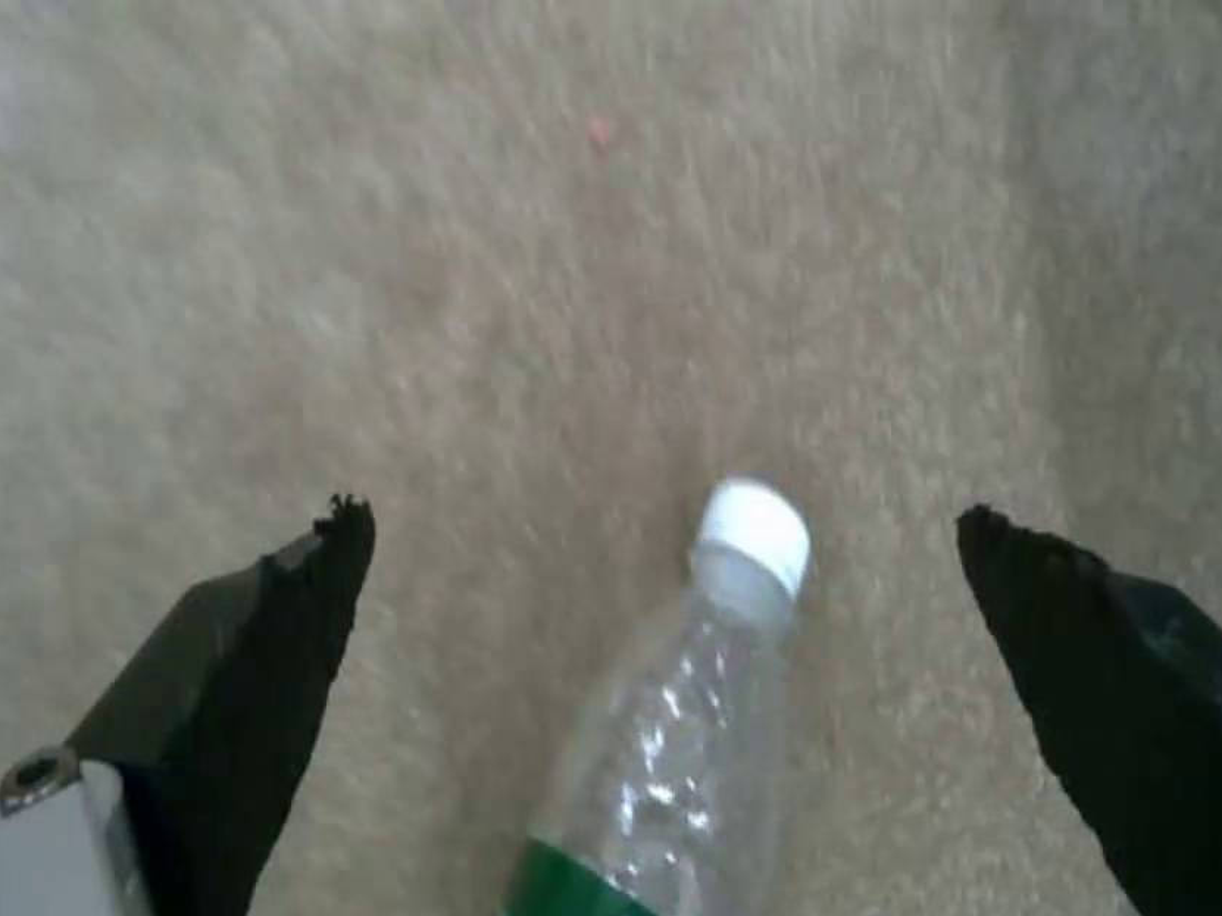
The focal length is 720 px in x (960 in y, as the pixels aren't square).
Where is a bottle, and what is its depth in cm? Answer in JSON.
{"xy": [635, 894], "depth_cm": 16.9}
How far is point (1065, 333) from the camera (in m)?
0.284
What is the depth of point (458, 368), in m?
0.243
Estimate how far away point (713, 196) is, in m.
0.271
